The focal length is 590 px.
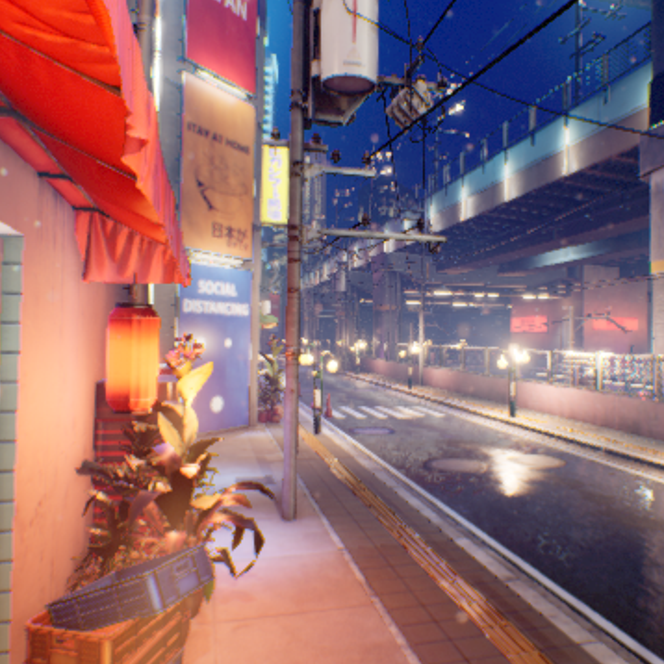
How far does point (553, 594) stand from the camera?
21.5ft

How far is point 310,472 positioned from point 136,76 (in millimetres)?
10605

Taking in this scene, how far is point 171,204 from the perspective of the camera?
3.16m

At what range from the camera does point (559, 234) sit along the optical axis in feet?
97.2

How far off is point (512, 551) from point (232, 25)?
583 inches

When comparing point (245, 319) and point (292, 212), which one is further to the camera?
point (245, 319)

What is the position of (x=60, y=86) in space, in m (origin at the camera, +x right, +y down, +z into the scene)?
(-0.94, -0.86, 2.13)

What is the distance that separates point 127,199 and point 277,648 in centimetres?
385

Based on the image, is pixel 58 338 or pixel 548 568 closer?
pixel 58 338

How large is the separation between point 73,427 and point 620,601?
19.5 ft

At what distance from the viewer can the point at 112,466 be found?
21.0 ft

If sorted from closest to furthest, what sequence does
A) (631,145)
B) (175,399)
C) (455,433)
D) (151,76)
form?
(175,399)
(151,76)
(455,433)
(631,145)

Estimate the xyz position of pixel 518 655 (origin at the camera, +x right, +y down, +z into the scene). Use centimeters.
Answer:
(157, 270, 491)

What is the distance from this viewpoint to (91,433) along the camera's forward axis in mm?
6708

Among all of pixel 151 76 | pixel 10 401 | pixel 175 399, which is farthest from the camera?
pixel 151 76

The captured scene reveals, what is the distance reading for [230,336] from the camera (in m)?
16.2

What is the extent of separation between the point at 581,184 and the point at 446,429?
13288 mm

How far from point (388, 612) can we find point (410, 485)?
583 cm

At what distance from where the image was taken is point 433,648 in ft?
16.6

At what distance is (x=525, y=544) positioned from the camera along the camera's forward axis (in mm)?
8147

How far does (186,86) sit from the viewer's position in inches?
583

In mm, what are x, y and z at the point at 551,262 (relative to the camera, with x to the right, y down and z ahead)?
(15257, -4832, 39728)

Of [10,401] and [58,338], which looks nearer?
[10,401]
